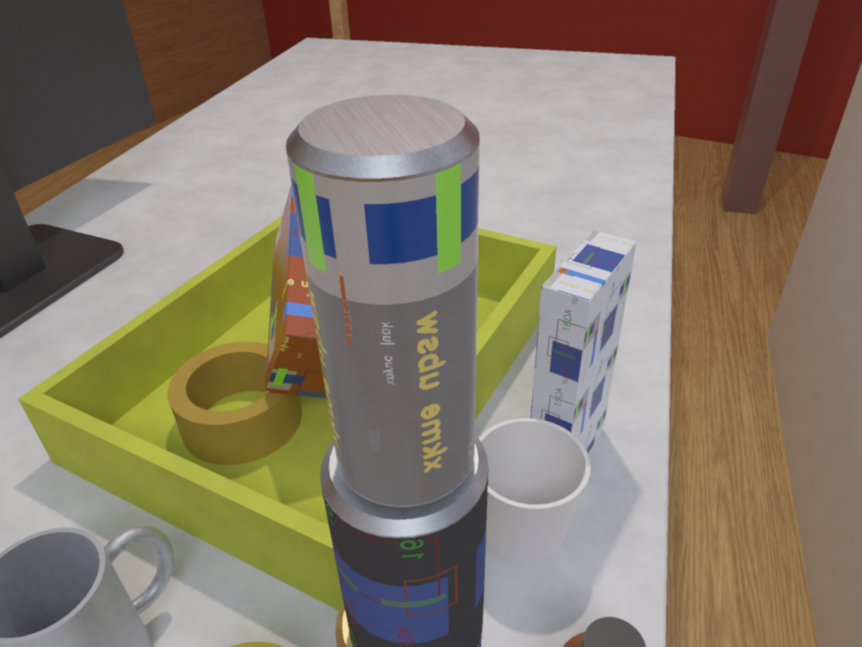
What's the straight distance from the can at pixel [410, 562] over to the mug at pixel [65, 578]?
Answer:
Roughly 28.9 cm in a straight line.
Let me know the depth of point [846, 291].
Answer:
That's 125.7 cm.
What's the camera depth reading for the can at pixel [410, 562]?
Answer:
25.0 cm or so.
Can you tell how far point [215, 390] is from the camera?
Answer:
Approximately 61.9 cm.
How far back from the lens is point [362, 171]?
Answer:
That's 16.5 cm.
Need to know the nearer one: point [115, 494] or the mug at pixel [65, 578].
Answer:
Looks like the mug at pixel [65, 578].
